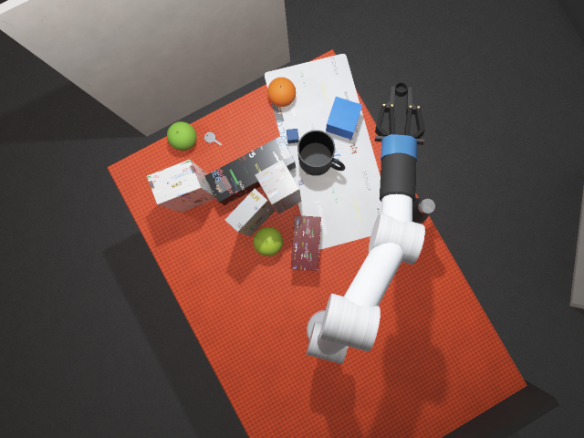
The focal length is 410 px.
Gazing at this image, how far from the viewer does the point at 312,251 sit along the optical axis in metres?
0.986

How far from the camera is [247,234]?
994 mm

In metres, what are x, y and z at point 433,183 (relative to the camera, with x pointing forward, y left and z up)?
(1.714, -0.599, 0.149)

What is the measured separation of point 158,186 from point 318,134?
384 millimetres

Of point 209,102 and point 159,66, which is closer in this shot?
point 159,66

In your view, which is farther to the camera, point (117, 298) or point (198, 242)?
point (117, 298)

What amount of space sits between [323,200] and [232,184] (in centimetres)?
23.4

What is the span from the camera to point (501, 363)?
3.312 feet

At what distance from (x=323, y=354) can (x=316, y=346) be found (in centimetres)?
2.4

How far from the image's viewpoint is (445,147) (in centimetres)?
172.5

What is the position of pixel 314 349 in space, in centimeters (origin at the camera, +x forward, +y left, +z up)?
(83.4, -4.6, -26.2)

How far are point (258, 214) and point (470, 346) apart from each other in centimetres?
62.5

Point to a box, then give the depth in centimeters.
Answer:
(343,118), 102.0 centimeters

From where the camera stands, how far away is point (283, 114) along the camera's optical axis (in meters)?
1.090

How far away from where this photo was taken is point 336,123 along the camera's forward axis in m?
1.020

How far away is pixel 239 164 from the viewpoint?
3.326ft

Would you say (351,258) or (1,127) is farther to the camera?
(1,127)

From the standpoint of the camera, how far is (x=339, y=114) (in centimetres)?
102.1
